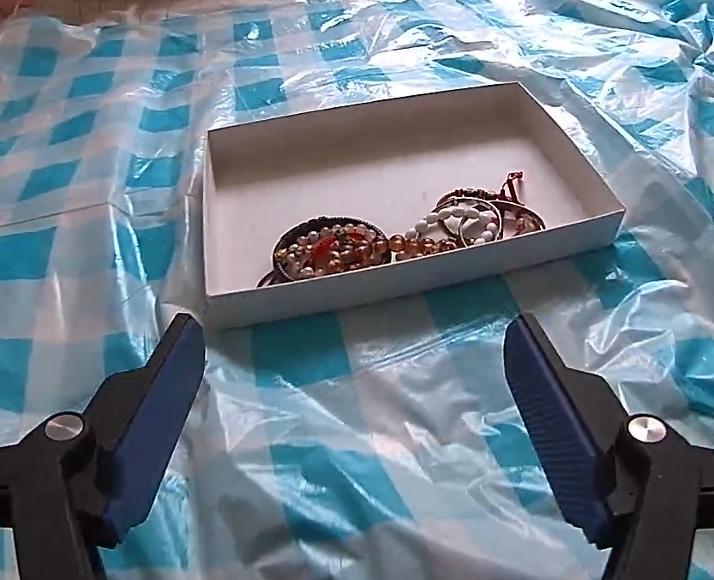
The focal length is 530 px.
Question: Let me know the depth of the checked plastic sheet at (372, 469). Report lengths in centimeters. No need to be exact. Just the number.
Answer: 25

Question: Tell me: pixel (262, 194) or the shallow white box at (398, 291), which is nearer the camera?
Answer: shallow white box at (398, 291)

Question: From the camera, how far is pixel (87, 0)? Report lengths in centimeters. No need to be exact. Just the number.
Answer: 80

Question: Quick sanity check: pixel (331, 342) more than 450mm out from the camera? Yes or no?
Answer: No.

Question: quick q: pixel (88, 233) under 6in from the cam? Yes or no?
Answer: No.

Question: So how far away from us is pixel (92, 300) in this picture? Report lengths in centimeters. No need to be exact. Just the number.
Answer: 34

